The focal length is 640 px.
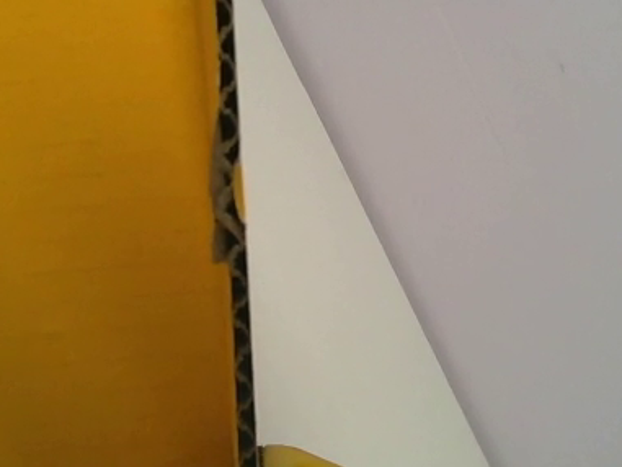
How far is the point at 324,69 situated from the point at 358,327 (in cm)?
20.6

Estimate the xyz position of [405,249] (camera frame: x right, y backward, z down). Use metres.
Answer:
(0.076, -0.526, 0.013)

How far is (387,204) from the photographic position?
1.714ft

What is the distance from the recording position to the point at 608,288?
1.486 feet

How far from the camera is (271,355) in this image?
375mm

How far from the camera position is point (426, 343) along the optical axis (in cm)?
53.3

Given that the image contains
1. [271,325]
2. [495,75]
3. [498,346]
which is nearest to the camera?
[271,325]

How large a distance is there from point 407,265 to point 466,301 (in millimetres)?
54

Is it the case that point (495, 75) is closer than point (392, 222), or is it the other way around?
point (495, 75)

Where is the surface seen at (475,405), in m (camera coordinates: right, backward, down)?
(0.136, -0.541, 0.144)

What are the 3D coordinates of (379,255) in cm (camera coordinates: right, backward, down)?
(5.4, -52.1, 1.8)

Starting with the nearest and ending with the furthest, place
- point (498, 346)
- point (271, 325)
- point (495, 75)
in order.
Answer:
1. point (271, 325)
2. point (495, 75)
3. point (498, 346)

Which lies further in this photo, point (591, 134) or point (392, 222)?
point (392, 222)

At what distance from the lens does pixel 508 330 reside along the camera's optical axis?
502mm

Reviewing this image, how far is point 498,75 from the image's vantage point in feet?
1.456

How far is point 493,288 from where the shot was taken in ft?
1.632

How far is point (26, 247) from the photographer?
84mm

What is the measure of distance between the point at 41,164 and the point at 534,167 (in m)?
0.416

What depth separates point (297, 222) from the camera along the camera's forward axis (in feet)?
1.458

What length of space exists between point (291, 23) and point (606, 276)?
0.984 feet

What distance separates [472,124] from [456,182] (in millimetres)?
45

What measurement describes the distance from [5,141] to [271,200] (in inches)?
13.66
